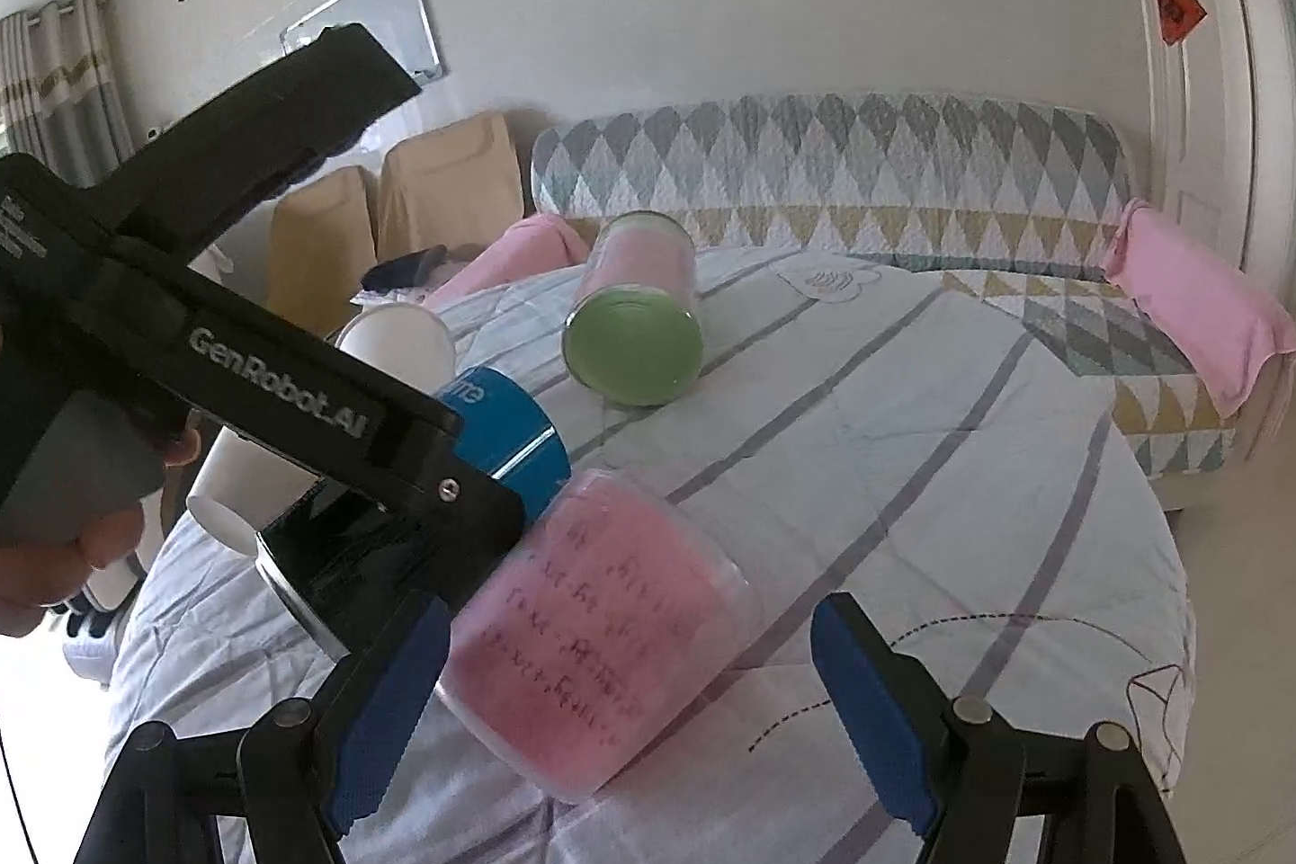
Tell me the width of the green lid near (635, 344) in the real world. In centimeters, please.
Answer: 6
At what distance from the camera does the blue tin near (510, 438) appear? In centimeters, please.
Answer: 19
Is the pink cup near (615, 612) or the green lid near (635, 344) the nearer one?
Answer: pink cup
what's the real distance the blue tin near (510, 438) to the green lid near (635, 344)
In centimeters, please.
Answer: 9
